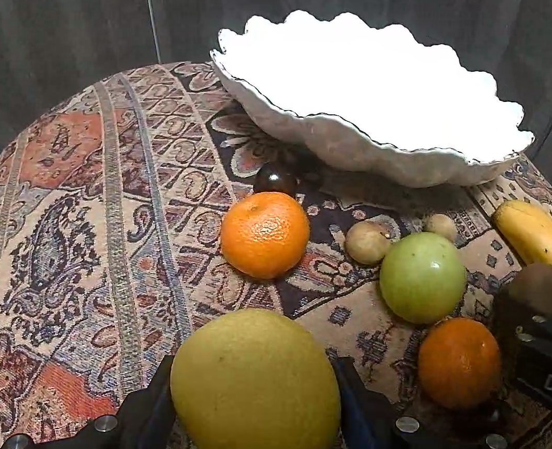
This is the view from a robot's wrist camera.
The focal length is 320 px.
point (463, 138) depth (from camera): 26.4 centimeters
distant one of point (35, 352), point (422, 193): point (422, 193)
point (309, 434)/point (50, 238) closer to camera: point (309, 434)
